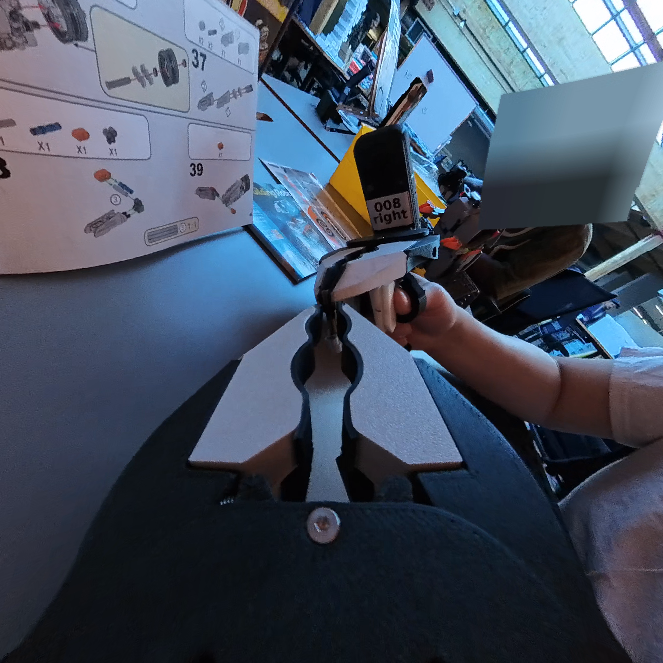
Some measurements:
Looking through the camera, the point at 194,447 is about seven centimetres away.
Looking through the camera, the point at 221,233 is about twenty-three centimetres away.
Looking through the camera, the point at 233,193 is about twenty-two centimetres away.
